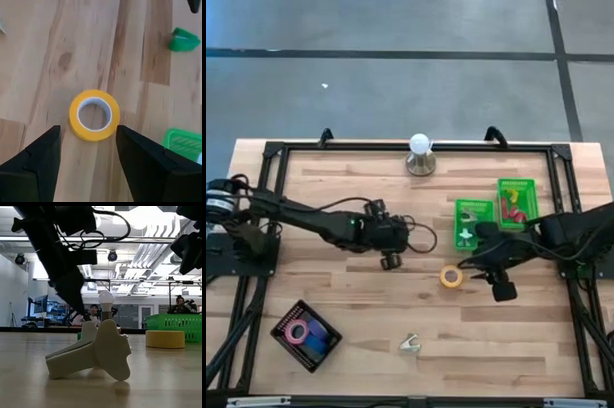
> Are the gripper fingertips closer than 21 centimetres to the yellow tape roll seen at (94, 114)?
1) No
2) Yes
2) Yes
